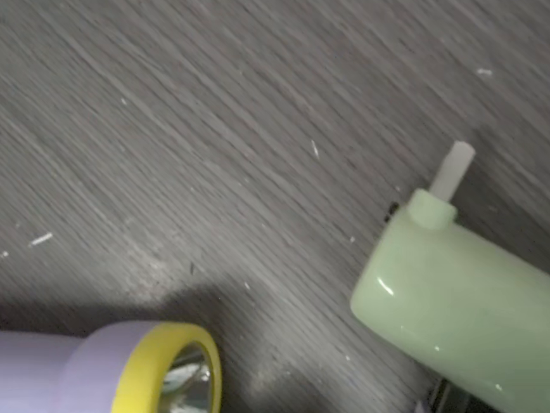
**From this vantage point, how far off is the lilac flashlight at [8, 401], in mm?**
approx. 135 mm

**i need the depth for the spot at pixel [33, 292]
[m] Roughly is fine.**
approx. 0.17 m

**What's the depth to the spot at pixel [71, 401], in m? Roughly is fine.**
approx. 0.12 m

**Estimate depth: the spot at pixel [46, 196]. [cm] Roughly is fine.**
approx. 17 cm

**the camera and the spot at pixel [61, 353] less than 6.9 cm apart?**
no

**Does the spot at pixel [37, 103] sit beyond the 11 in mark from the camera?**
no

